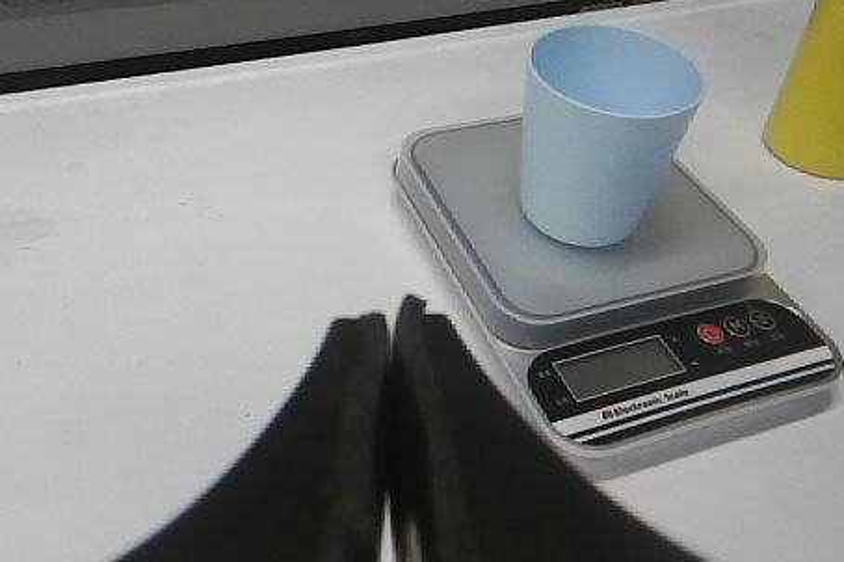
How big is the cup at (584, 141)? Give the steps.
Actual span ≈ 10.0 cm
Endpoints: (543, 229), (635, 32)
Apparent span = √((635 − 543)² + (229 − 32)²) = 217 px
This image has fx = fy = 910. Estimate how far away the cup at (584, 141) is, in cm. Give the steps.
Depth = focal length × actual span / apparent span = 910 × 10.0 / 217 = 41.9 cm
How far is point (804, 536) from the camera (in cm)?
35.0
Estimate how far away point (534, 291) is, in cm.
40.1
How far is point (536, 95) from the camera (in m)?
0.387
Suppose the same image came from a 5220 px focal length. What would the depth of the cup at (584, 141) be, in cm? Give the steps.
Depth = focal length × actual span / apparent span = 5220 × 10.0 / 217 = 240.6 cm
